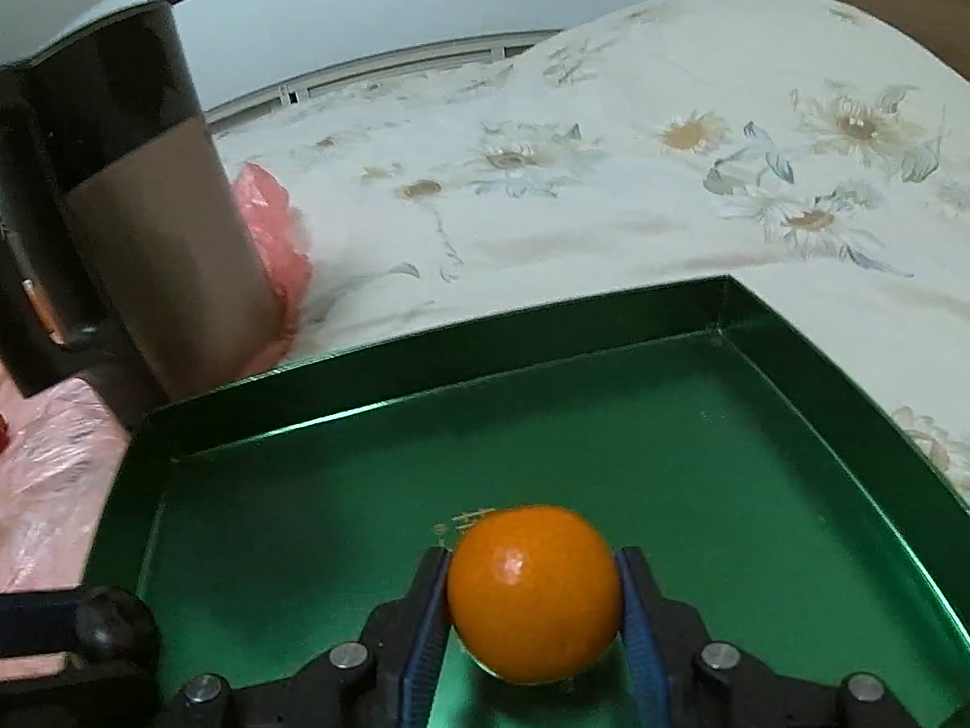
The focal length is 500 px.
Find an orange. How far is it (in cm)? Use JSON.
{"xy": [531, 575], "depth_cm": 9.4}
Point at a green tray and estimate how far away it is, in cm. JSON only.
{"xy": [269, 506], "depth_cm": 18.1}
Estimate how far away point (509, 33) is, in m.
1.433
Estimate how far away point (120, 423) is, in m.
0.214
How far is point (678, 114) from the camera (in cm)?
45.8
